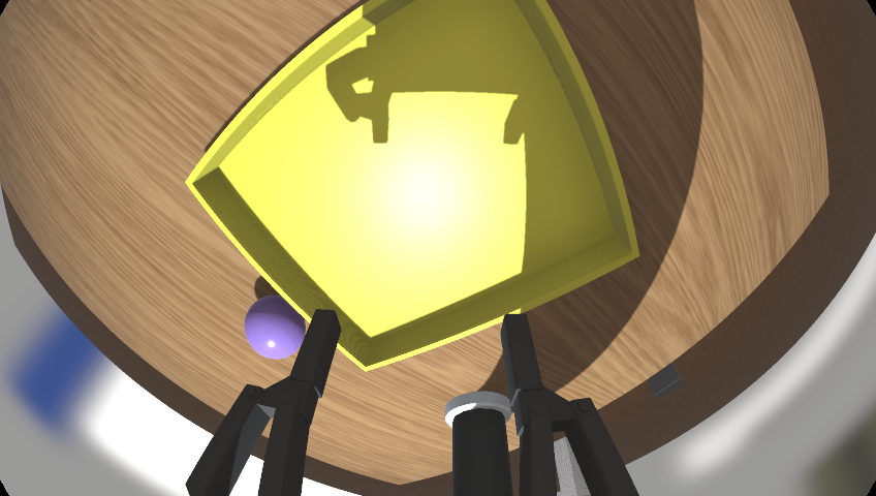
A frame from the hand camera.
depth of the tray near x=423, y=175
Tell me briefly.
Approximately 21.3 cm.
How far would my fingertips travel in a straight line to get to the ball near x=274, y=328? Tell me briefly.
It's 18.2 cm.
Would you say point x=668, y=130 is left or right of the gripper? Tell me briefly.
Right, I think.
